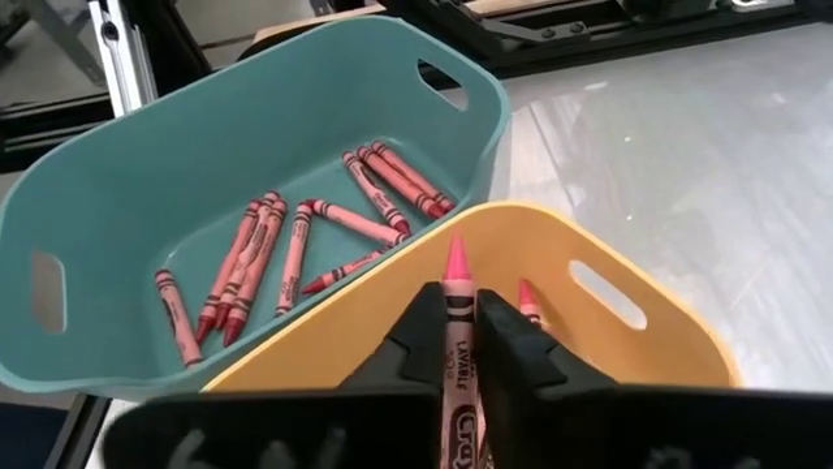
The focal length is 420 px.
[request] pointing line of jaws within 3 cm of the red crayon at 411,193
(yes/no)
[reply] yes
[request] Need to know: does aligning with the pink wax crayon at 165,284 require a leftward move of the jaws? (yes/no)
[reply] yes
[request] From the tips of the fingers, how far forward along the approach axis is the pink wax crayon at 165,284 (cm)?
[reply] 10.7 cm
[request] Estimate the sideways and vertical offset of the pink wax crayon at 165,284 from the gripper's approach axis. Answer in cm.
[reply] left by 14.8 cm, down by 4.9 cm
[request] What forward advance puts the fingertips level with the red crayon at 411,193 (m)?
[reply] 0.135 m
